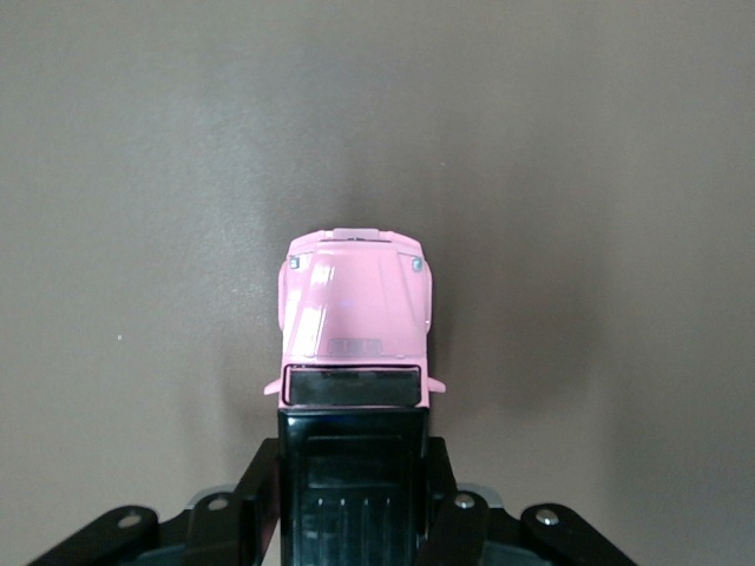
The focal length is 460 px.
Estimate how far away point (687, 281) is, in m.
0.175
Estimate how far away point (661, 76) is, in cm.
16.6
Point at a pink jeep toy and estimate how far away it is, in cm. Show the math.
Pixel: (355, 285)
Edge pixels: (354, 229), (354, 406)
Size in the image = 406 - 229 = 177 px
True size ≈ 5.3 cm
Distance from the camera = focal length * true size / size in the image = 460 * 5.3 / 177 = 13.8 cm
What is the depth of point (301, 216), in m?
0.165
